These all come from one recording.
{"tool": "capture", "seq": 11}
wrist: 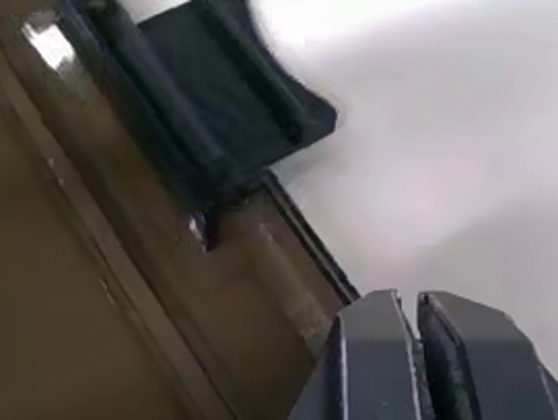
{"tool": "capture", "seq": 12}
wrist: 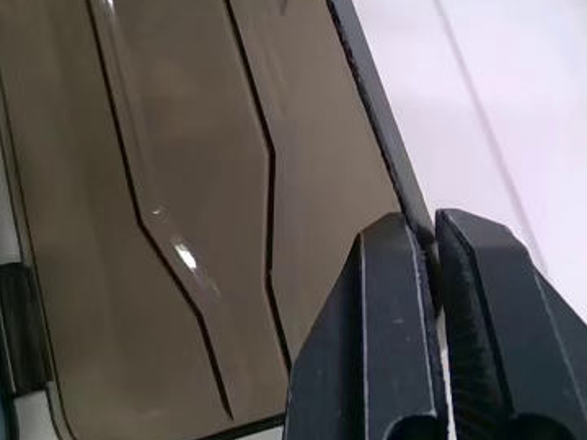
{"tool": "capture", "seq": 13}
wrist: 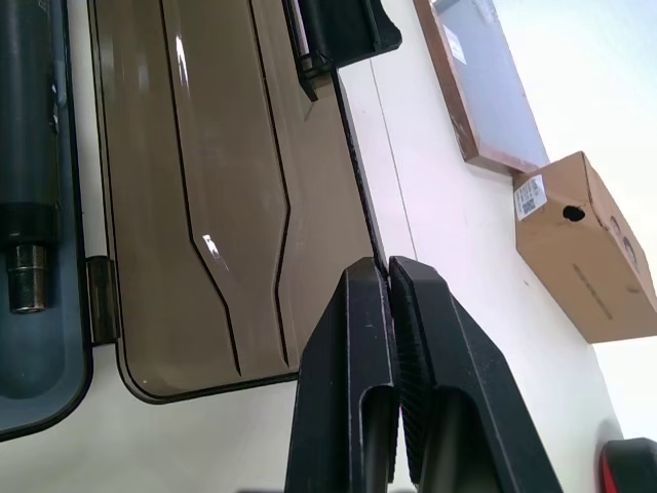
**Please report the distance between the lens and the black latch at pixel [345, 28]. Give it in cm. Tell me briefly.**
10.9 cm, roughly.

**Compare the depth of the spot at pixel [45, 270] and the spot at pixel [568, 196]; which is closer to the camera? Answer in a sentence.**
That's the spot at pixel [45, 270].

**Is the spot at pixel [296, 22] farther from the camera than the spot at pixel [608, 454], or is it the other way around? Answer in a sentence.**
That would be the spot at pixel [608, 454].

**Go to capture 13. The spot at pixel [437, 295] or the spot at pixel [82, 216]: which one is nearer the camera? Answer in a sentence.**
It looks like the spot at pixel [437, 295] is nearer.

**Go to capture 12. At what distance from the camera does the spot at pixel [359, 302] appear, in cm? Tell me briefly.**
Estimated at 7.3 cm.

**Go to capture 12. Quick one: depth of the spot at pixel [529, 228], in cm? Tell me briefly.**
25.8 cm or so.

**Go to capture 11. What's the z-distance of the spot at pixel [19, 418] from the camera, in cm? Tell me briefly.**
Approximately 10.6 cm.

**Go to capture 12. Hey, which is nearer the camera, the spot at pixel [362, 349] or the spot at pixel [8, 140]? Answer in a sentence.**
That's the spot at pixel [362, 349].

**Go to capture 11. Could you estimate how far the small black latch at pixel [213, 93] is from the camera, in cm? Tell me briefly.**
Depth: 12.1 cm.

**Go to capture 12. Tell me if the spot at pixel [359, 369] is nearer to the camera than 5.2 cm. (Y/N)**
N

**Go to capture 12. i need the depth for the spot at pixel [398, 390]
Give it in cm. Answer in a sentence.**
The depth is 6.2 cm.

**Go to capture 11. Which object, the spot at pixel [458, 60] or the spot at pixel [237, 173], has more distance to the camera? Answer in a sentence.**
The farther one is the spot at pixel [458, 60].

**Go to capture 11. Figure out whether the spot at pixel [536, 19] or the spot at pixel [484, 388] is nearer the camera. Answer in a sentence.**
That's the spot at pixel [484, 388].

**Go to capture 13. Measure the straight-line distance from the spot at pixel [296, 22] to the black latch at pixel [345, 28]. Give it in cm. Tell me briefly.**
Approximately 1.7 cm.

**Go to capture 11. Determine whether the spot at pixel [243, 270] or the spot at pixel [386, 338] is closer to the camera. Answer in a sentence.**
The spot at pixel [386, 338] is in front.

